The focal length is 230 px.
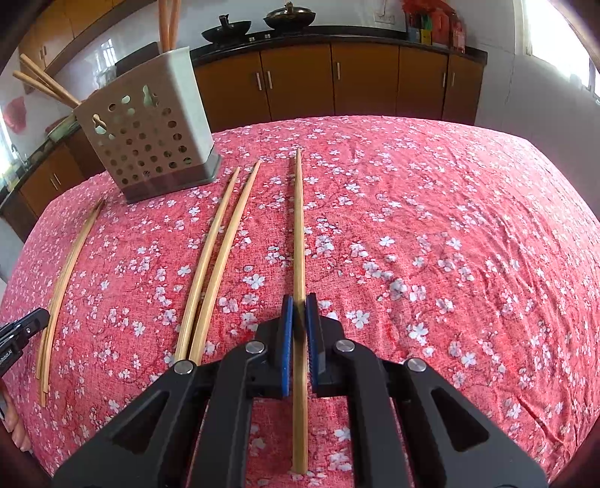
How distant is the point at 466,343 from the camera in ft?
0.336

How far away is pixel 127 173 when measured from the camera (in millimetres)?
201

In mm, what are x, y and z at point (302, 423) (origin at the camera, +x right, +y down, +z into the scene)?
(2, 87, 88)

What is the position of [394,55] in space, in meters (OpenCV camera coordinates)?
(0.561, -1.109, 0.941)

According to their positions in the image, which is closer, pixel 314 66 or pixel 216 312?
pixel 216 312

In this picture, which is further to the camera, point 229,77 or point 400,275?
point 229,77

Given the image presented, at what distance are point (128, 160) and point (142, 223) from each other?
0.240ft

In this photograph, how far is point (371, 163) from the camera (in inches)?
8.90

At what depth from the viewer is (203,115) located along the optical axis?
204mm

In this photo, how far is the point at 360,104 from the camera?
1206 millimetres

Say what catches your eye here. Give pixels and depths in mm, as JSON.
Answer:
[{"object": "worktop", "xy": [450, 226], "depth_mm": 161}, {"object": "single chopstick", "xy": [298, 226], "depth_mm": 171}]

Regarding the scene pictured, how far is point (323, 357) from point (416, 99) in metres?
1.655

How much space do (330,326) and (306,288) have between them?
5.0cm

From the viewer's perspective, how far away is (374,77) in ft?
3.483

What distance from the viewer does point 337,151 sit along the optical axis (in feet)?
0.802

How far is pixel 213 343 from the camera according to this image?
0.401ft

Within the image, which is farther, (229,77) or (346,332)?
(229,77)

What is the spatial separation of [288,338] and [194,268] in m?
0.107
